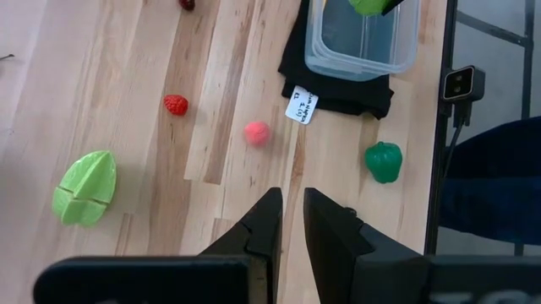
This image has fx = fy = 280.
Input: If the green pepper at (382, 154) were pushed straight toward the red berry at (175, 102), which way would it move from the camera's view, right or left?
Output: left
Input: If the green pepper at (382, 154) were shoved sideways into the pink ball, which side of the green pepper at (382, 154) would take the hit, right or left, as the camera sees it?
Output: left
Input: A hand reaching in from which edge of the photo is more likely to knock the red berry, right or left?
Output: left
